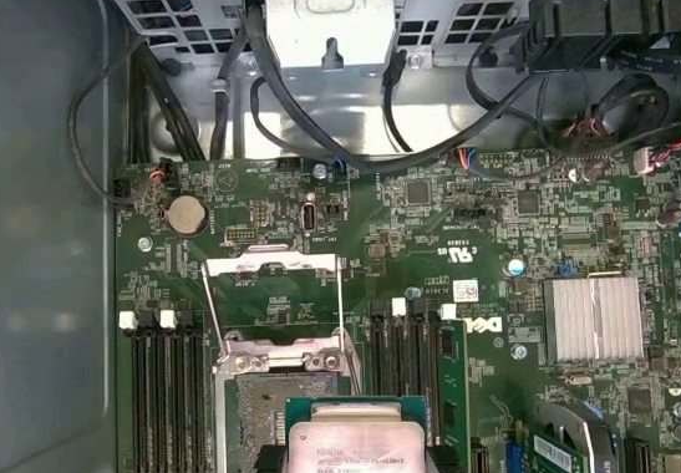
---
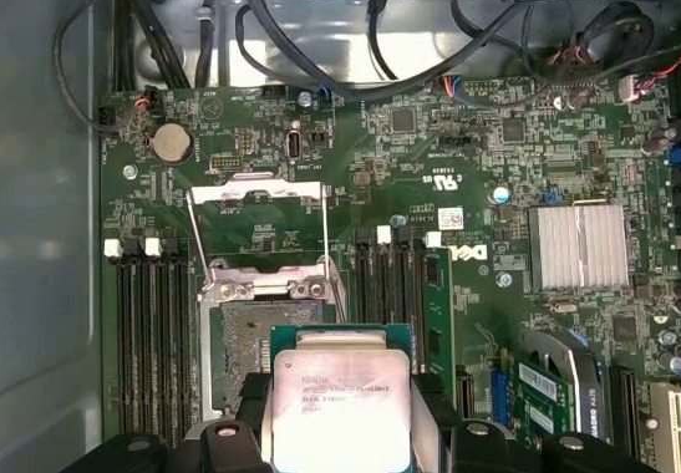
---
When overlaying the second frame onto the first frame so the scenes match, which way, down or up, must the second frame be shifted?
down

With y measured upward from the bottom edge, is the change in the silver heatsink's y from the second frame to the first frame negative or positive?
negative

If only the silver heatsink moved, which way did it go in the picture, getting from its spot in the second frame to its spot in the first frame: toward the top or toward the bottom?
toward the bottom

